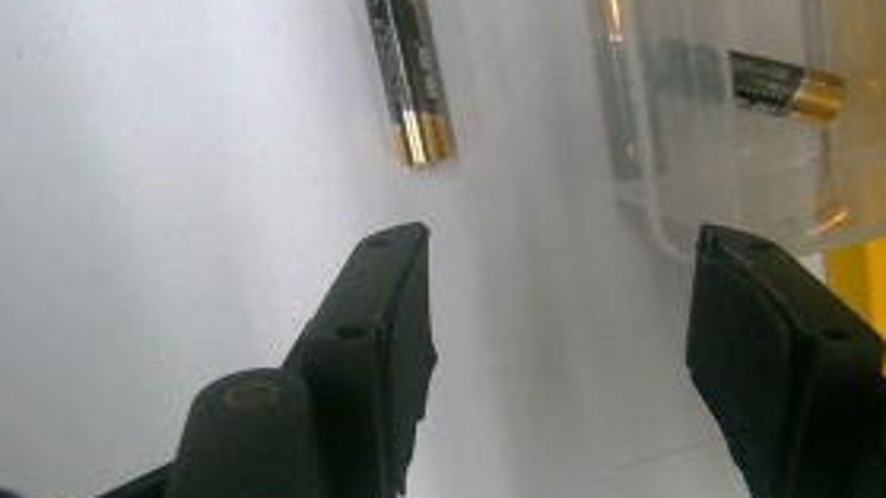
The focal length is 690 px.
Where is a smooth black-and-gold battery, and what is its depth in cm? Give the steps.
Pixel: (398, 17)
Edges: (382, 79), (437, 66)
Apparent size = √((437 - 382)² + (79 - 66)²) = 57 px
True size ≈ 1.6 cm
Distance from the camera = focal length × true size / apparent size = 690 × 1.6 / 57 = 19.4 cm
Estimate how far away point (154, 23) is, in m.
0.184
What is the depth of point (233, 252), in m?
0.199
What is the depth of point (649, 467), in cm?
23.6
